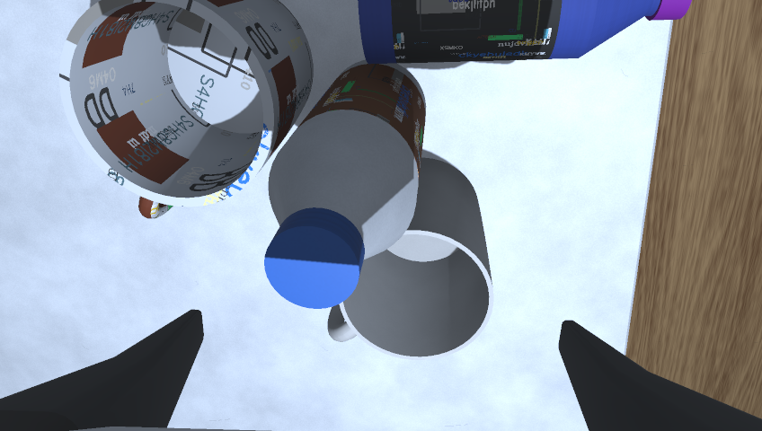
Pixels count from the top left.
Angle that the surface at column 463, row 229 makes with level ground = 90 degrees
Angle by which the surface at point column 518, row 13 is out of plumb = 78 degrees
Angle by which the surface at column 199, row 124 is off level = 86 degrees
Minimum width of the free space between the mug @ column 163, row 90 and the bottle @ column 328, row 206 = 0.3 inches
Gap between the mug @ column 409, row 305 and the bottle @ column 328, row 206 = 0.2 inches
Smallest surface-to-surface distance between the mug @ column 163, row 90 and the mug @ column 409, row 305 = 2.3 inches
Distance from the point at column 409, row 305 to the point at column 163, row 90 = 7.6 inches
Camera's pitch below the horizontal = 63 degrees
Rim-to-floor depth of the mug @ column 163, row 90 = 3.6 inches
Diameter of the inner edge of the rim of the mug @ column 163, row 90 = 3.5 inches
